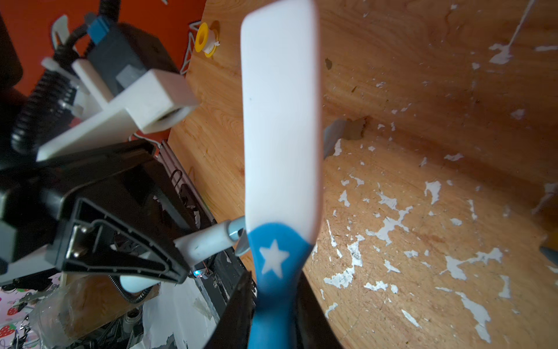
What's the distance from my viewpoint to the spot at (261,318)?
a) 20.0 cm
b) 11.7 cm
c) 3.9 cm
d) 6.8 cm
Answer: d)
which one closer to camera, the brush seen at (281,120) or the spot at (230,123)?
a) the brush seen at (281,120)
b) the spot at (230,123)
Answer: a)
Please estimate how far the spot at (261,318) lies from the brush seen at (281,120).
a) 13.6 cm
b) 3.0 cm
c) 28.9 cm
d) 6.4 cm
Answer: d)
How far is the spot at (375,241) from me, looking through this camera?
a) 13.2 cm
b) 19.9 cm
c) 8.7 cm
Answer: b)
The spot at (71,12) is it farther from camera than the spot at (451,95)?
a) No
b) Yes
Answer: b)
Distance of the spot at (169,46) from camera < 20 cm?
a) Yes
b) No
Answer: b)
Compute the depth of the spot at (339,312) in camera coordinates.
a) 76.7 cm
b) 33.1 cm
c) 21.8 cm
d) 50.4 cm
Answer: c)
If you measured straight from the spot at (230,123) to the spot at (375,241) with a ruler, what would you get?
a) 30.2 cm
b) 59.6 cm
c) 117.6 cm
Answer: a)
